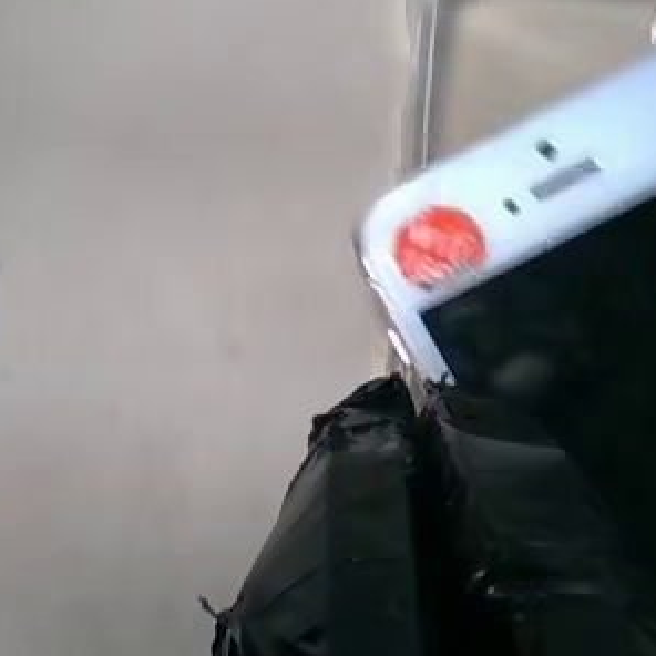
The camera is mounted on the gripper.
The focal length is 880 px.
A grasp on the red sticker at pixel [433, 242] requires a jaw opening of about 1.1 cm.
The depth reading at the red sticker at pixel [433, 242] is 11.2 cm.
